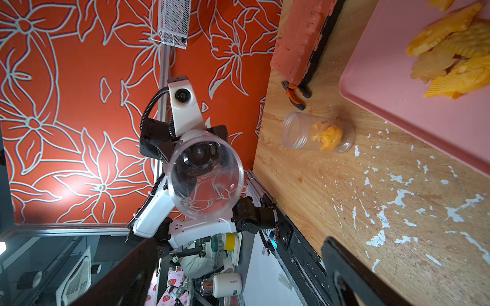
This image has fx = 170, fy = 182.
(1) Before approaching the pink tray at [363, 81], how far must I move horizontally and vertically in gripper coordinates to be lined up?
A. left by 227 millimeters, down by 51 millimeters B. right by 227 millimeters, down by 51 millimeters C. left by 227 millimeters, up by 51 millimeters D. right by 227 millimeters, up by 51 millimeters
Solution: D
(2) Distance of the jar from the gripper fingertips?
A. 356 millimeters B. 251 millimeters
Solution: B
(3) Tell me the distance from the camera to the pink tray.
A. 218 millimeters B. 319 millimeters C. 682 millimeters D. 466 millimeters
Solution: B
